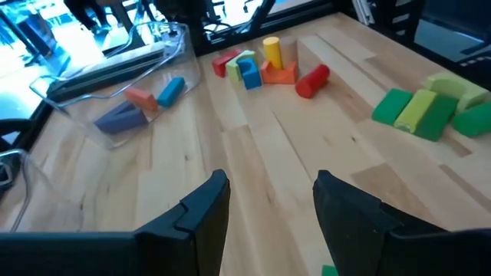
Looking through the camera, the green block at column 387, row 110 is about 328mm away.
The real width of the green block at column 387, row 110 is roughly 30mm.
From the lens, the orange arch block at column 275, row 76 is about 441mm away.
